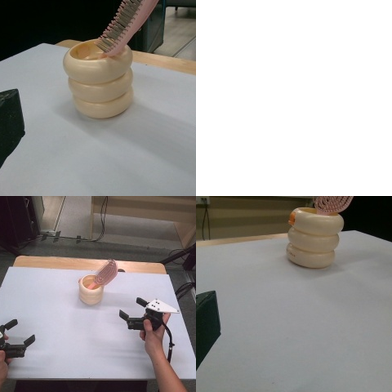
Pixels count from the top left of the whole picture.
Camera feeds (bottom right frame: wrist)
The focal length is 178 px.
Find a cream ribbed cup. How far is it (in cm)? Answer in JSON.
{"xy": [314, 238], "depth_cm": 32.0}
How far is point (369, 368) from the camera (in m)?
0.175
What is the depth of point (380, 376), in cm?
16.9
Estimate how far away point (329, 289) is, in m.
0.297
